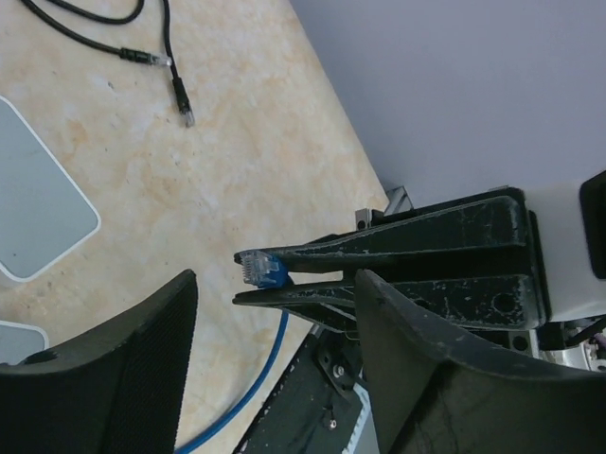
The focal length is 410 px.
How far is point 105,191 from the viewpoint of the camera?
299 mm

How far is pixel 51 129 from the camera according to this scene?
0.279 meters

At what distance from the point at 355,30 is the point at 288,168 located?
11.51 inches

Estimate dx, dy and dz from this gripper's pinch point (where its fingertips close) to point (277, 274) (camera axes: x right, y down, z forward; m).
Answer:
(-0.001, 0.002, 0.030)

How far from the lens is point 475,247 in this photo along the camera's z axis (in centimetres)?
17.6

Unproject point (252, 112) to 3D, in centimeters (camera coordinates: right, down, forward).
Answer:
(-5.9, -13.2, 46.6)

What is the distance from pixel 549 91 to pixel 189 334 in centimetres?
62.2

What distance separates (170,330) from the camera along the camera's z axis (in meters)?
0.103

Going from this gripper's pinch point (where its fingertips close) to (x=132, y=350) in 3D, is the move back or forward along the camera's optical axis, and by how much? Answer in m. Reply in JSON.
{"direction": "back", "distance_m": 0.073}

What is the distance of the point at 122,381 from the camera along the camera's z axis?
0.070 m

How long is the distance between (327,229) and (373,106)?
27.1cm

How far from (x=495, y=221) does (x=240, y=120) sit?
329 mm

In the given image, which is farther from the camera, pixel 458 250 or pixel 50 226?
pixel 50 226

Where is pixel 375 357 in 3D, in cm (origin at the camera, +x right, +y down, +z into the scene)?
(2.0, 3.6, 11.5)

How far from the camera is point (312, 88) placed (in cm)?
59.0

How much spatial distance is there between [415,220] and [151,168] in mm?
237

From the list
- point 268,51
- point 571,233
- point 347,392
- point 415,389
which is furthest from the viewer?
point 268,51

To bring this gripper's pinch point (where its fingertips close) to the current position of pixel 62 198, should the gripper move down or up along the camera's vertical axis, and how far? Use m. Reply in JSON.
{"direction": "up", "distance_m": 0.038}

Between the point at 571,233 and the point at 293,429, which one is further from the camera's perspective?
the point at 293,429

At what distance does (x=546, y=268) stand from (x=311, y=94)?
1.518 ft

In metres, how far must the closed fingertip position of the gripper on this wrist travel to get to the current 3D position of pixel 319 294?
0.039

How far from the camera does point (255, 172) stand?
0.442 metres

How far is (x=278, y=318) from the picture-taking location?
0.414 m

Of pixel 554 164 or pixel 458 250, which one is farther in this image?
pixel 554 164

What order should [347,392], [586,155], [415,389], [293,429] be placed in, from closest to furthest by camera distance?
[415,389], [293,429], [347,392], [586,155]

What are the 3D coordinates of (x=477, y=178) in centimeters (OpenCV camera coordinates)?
(28.1, -7.9, 67.7)

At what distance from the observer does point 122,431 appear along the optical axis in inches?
2.78
